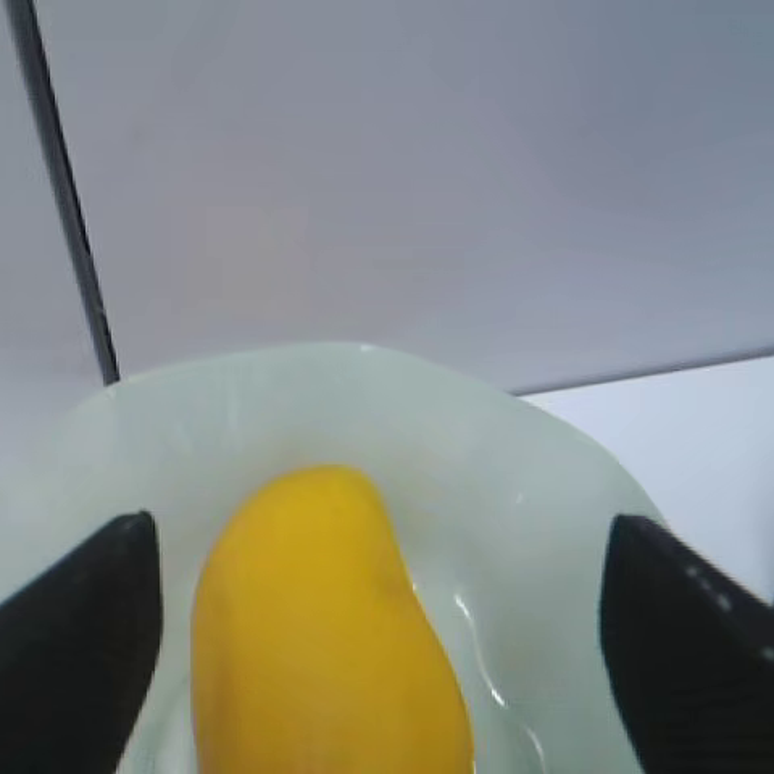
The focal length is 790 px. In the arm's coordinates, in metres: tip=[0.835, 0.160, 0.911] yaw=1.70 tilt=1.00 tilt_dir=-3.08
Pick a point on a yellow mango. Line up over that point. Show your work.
Yellow mango: pixel (323, 676)
Where the gripper would land: (336, 711)
Offset right in the picture ≈ -0.004 m
Offset up in the picture ≈ 0.008 m
Picture right, in the arm's axes = (cos(yaw), sin(yaw)) = (cos(1.70), sin(1.70)) = (-0.129, 0.992)
Picture up, in the arm's axes = (-sin(yaw), cos(yaw)) = (-0.992, -0.129)
Move = offset right × picture right + offset up × picture up = -0.004 × (-0.129, 0.992) + 0.008 × (-0.992, -0.129) = (-0.007, -0.005) m
New position = tip + move = (0.835, 0.160) + (-0.007, -0.005) = (0.828, 0.155) m
Distance to move = √((-0.007)² + (-0.005)²) = 0.009 m
Lined up before moving (within 0.02 m)? 0.009 < 0.02, so yes
